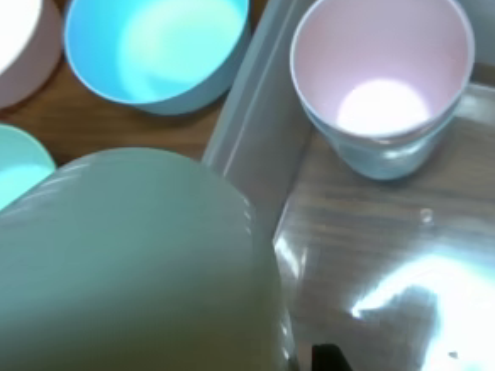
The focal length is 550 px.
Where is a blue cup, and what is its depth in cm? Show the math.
Pixel: (156, 22)
Opposite edges: (66, 22), (246, 22)
Span in the image = 246 - 66 = 180 px
Physical span ~ 11.5 cm
Depth = focal length * physical span / span in the image = 550 * 11.5 / 180 = 35.1 cm
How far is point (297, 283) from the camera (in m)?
0.32
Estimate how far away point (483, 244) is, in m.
0.30
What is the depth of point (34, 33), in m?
0.35
